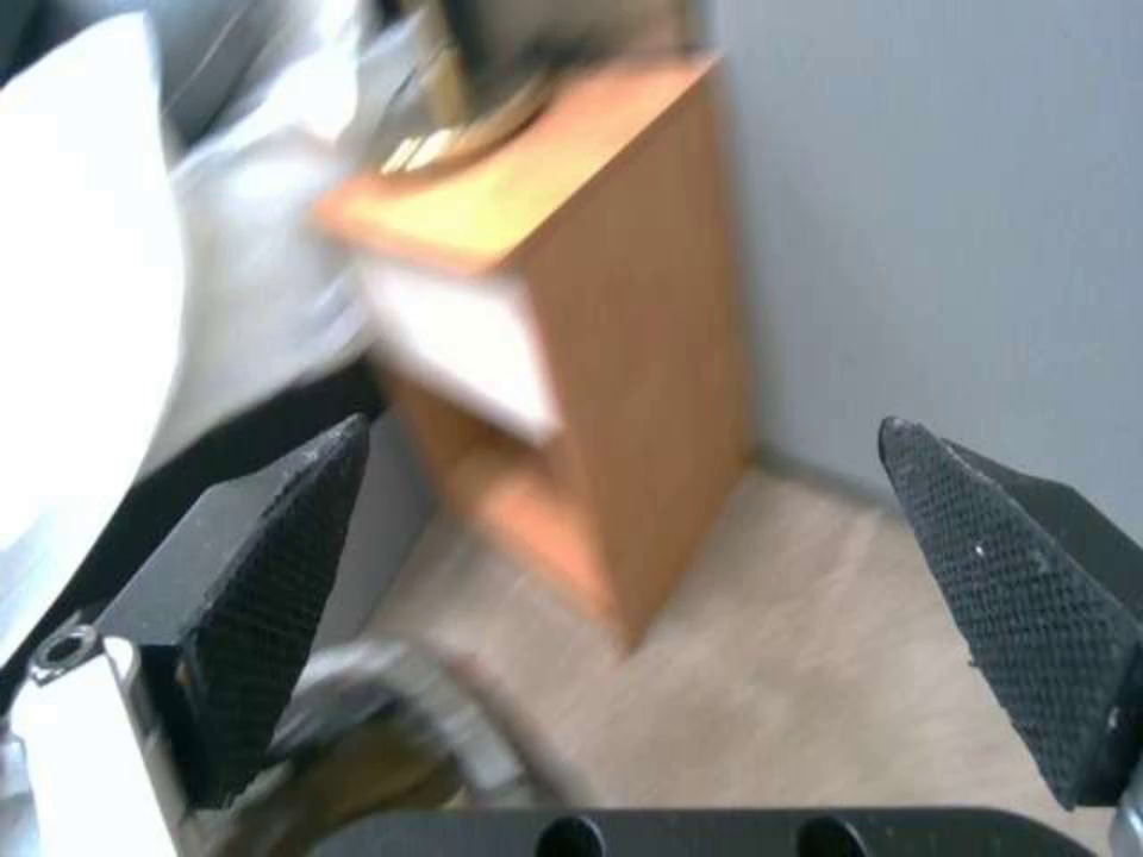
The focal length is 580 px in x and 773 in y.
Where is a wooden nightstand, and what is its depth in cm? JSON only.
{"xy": [554, 289], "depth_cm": 50.6}
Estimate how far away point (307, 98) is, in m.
0.669
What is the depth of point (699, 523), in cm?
79.8
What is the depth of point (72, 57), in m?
0.525
